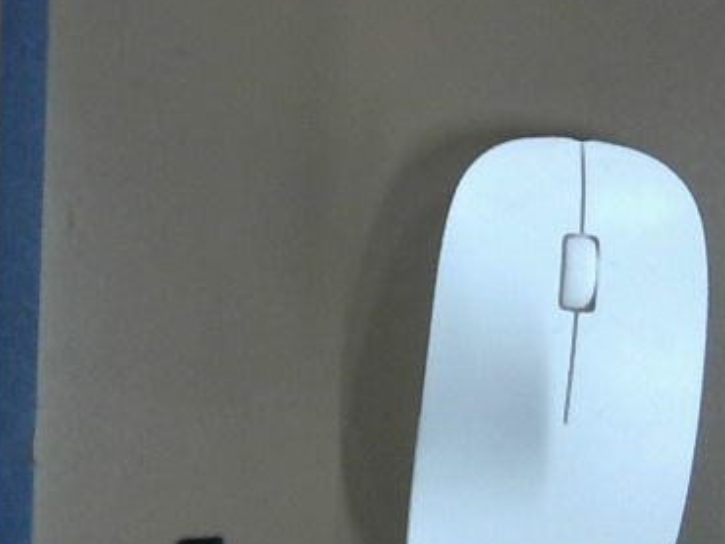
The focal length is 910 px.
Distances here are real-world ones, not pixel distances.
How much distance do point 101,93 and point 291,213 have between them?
0.157 feet

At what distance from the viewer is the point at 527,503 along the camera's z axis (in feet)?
0.66

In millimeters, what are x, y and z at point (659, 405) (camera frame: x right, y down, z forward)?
(65, 29, 197)

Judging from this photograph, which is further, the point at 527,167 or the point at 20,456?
the point at 20,456

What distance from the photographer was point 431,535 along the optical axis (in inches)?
8.00

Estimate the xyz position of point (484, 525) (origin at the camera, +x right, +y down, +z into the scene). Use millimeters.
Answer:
(27, 56, 203)

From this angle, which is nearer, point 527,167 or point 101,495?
point 527,167

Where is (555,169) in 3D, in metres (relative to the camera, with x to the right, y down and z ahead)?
(0.041, -0.022, 0.191)

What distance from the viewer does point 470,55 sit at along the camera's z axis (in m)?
0.20

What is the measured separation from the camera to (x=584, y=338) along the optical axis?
195 millimetres

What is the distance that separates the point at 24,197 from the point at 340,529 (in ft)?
0.33

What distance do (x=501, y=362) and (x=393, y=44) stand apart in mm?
73

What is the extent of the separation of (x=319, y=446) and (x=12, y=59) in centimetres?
10.7

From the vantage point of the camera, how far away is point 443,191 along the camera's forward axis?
0.661 feet

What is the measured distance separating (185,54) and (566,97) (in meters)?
0.08

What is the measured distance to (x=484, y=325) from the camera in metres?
0.20

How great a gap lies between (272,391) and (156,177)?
54 mm

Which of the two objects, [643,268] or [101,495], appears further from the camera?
[101,495]

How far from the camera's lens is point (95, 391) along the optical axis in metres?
0.21

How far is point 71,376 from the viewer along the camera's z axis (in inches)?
8.21

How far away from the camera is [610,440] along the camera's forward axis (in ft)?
0.65
